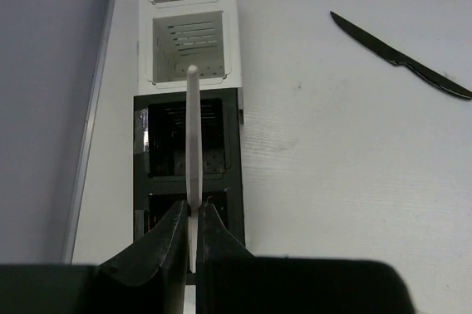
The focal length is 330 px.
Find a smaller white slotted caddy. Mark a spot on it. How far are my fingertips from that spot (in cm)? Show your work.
Where the fingertips would meet: at (192, 209), depth ≈ 14.9 cm
Smaller white slotted caddy: at (188, 23), depth ≈ 35.4 cm
Ahead = object depth − fingertip depth = 35.4 − 14.9 = 20.5 cm
Right of the fingertips ≈ -1.2 cm
Down from the fingertips ≈ -17.9 cm
Straight-line distance = √(ahead² + right² + down²) = √(20.5² + (-1.2)² + (-17.9)²) = 27.2 cm
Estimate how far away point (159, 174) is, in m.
0.348
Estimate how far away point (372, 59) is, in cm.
43.8
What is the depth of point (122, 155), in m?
0.461
